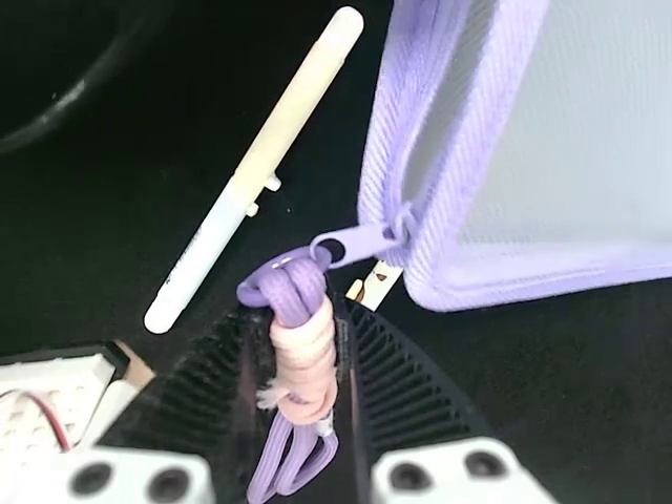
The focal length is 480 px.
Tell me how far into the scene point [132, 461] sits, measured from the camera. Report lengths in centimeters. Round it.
7
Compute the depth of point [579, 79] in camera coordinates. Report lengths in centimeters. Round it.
19
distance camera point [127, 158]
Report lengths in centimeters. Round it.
18
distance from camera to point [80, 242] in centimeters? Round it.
18
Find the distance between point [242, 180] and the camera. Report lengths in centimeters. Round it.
18
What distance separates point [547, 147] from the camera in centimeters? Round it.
20
